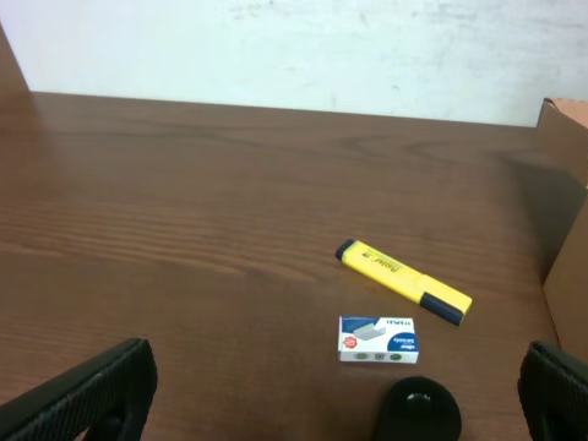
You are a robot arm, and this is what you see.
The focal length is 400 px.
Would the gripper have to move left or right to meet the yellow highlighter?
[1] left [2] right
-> 2
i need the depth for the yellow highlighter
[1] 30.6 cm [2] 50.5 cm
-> 1
